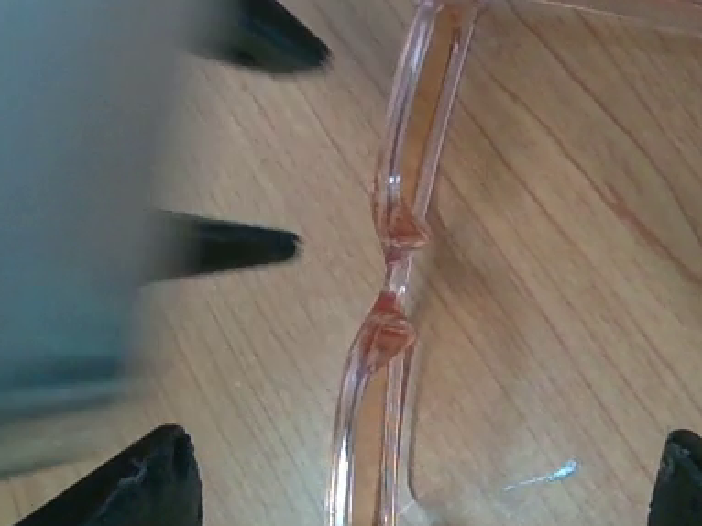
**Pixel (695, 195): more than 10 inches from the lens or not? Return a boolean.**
false

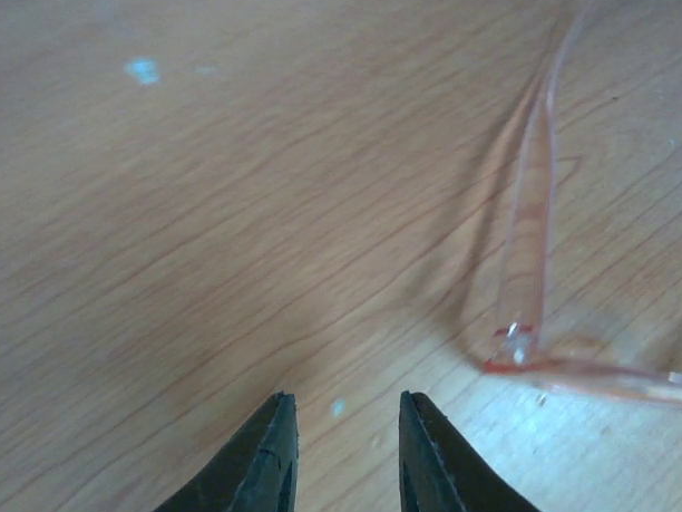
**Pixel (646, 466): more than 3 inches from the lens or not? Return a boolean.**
true

